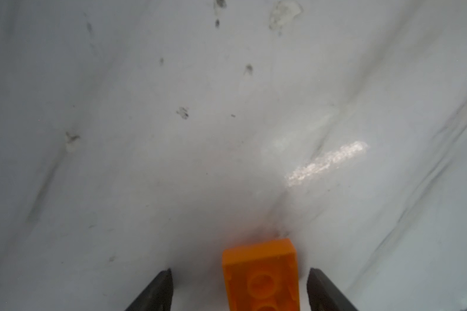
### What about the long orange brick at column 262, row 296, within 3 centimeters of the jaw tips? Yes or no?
Yes

